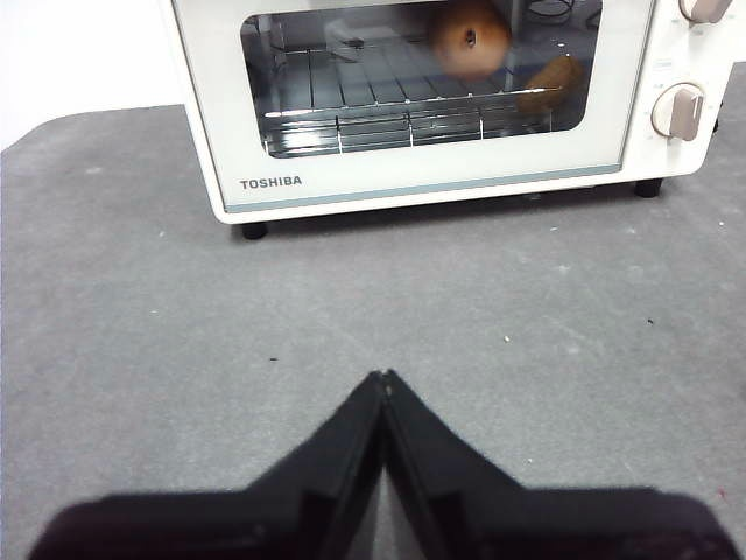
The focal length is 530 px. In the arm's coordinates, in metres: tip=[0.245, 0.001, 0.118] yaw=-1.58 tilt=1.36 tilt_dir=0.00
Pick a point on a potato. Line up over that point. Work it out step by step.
Potato: at (469, 39)
Spot straight below the gripper: below the picture
Offset right in the picture: about 0.057 m
Offset up in the picture: about 0.284 m
Picture right, in the arm's axes = (cos(yaw), sin(yaw)) = (cos(-1.58), sin(-1.58)) = (-0.009, -1.000)
Picture up, in the arm's axes = (-sin(yaw), cos(yaw)) = (1.000, -0.009)
Move = offset right * picture right + offset up * picture up = 0.057 * (-0.009, -1.000) + 0.284 * (1.000, -0.009) = (0.283, -0.060) m
Target = tip + move = (0.245, 0.001) + (0.283, -0.060) = (0.528, -0.059) m
Distance to move = sqrt(0.283^2 + (-0.060)^2) = 0.289 m
Lined up already (within 0.02 m)? 0.289 >= 0.02, so no
